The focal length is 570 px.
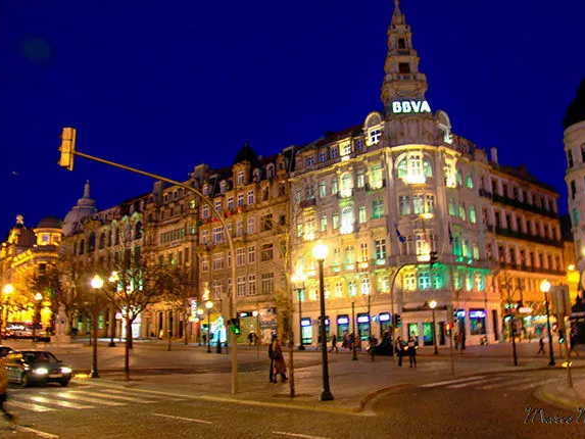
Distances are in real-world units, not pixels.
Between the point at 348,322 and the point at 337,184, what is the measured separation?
14.3 metres

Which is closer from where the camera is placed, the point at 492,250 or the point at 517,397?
the point at 517,397

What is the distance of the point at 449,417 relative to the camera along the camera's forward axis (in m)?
12.4

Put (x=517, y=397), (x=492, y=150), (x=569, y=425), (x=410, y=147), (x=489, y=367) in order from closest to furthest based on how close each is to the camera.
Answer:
(x=569, y=425) < (x=517, y=397) < (x=489, y=367) < (x=410, y=147) < (x=492, y=150)

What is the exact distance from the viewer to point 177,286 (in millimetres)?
62414

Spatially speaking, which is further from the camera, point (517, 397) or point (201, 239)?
point (201, 239)

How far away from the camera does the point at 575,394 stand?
13.8 metres

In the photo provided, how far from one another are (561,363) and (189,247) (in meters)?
55.3

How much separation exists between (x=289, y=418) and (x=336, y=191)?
1849 inches

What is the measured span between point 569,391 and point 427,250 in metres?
37.5

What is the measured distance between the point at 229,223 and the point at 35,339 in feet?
80.3

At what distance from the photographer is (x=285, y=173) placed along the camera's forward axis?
214ft

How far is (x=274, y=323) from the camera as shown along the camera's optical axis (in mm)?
62573

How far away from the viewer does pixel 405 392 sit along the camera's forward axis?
18.3 m

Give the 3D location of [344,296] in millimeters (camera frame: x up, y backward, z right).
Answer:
(-7772, -57141, 5271)

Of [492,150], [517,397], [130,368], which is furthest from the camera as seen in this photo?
[492,150]

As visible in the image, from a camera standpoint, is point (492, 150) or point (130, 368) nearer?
point (130, 368)

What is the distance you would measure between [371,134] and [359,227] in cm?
940

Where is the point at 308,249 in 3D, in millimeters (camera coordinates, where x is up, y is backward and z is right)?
(-3246, -61382, 1793)

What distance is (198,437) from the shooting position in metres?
10.7

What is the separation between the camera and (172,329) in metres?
76.5

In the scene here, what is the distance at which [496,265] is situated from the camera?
58.2 m

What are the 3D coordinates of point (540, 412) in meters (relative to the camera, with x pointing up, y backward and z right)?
(-4.32, -12.32, 5.53)
